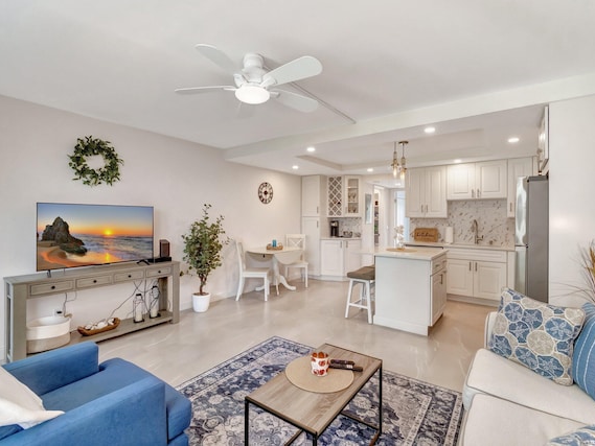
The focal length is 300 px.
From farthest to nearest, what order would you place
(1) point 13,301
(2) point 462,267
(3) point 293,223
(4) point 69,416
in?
1. (3) point 293,223
2. (2) point 462,267
3. (1) point 13,301
4. (4) point 69,416

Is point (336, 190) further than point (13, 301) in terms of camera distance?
Yes

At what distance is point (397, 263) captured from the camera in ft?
11.9

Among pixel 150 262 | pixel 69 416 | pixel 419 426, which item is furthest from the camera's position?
pixel 150 262

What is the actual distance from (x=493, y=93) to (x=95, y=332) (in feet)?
14.6

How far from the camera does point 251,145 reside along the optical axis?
4.35 m

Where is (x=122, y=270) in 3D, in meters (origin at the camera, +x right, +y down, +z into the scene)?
(-1.91, 0.51, 3.14)

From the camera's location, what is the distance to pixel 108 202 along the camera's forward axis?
3.36 metres

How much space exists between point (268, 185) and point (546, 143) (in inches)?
162

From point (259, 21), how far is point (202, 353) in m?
2.79

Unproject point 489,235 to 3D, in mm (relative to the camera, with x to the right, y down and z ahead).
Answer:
(3191, 211, 5125)

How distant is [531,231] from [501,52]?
1.50 m

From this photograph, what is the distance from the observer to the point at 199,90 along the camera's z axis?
199 cm

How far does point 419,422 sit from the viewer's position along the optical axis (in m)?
1.97

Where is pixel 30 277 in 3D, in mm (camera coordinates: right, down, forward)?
(-2511, 512, 2667)

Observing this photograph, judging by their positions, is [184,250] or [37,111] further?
[184,250]

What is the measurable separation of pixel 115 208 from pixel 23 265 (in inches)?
38.7

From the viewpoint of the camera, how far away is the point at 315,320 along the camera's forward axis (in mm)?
3887

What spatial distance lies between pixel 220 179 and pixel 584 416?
448 cm

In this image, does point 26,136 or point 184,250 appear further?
point 184,250

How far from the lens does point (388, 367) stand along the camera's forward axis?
2.69m

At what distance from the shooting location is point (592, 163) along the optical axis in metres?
2.42

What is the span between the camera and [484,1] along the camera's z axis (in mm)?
1576
